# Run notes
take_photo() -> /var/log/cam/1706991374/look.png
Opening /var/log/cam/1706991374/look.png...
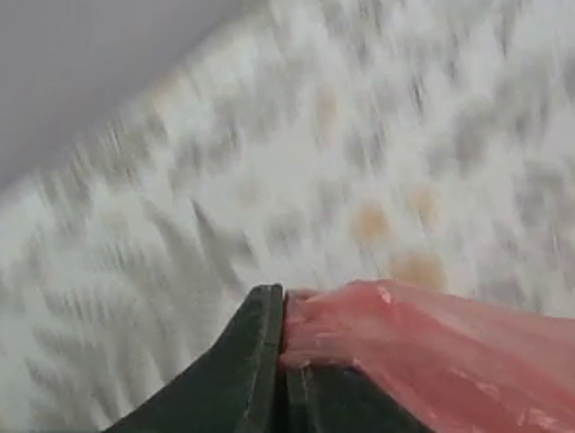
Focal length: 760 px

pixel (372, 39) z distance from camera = 41 centimetres
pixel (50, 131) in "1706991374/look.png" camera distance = 43 centimetres
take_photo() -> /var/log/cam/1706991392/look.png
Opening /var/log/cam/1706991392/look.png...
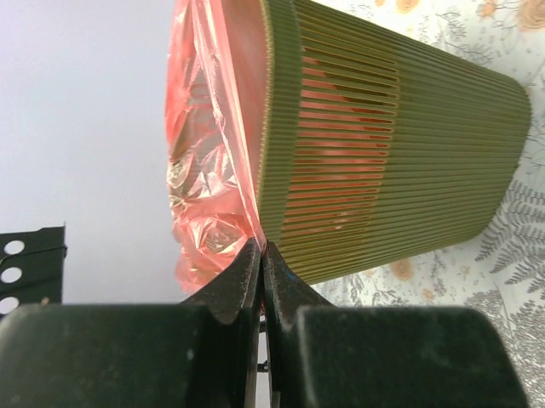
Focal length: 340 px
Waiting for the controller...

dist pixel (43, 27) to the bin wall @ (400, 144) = 82 centimetres
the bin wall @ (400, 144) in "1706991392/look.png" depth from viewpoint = 23 centimetres
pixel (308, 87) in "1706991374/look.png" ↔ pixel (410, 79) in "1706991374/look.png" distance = 6 centimetres
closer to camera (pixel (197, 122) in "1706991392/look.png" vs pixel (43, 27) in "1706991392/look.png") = pixel (197, 122) in "1706991392/look.png"
